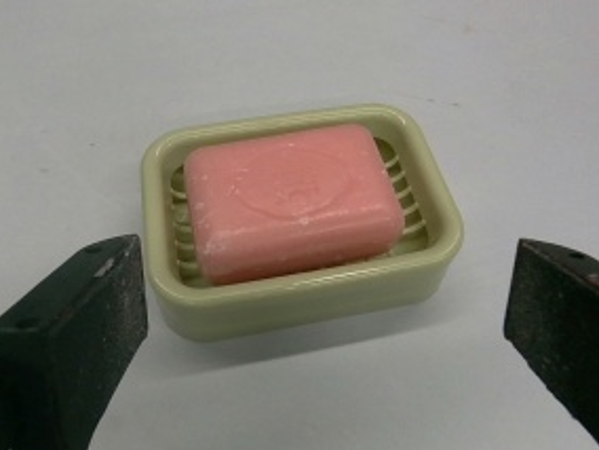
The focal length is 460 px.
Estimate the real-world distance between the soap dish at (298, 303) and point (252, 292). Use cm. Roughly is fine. About 2 cm
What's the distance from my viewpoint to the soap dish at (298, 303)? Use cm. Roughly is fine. About 17 cm
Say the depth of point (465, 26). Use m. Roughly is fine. About 0.30 m
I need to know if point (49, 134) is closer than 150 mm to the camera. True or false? False
